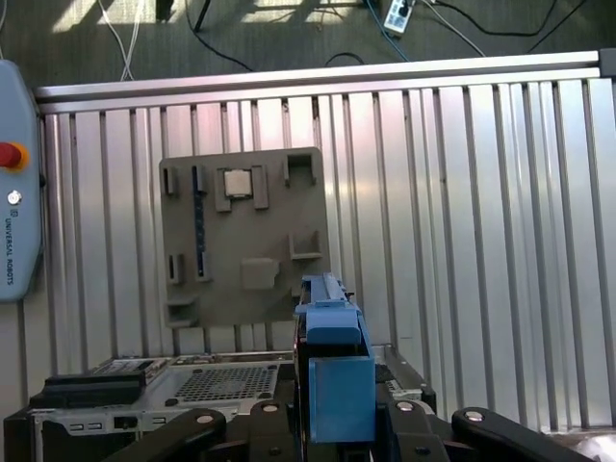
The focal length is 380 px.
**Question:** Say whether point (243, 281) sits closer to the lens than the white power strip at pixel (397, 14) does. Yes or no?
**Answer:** Yes.

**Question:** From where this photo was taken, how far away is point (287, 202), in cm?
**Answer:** Approx. 48.5 cm.

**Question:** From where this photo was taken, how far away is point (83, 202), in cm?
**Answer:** Approx. 49.3 cm.

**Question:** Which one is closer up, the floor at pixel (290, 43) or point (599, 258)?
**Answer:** Point (599, 258).

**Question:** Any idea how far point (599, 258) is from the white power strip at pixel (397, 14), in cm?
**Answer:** Approx. 117.0 cm.

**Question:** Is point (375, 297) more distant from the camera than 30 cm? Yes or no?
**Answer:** Yes.

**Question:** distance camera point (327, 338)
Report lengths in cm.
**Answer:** Approx. 12.6 cm.

